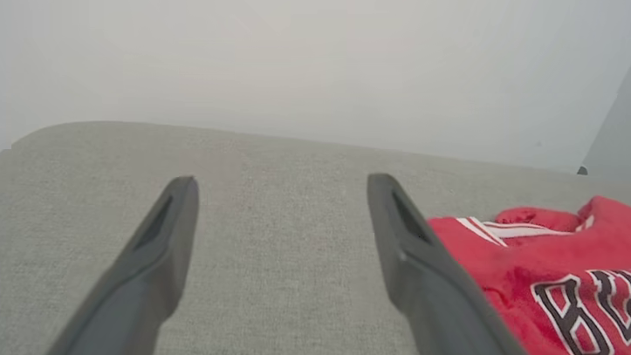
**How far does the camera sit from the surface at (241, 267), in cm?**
about 32 cm

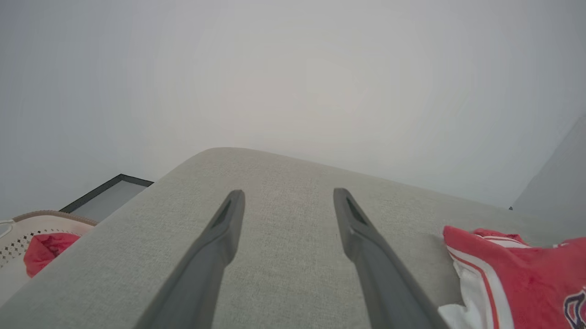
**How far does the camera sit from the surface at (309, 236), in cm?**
about 28 cm

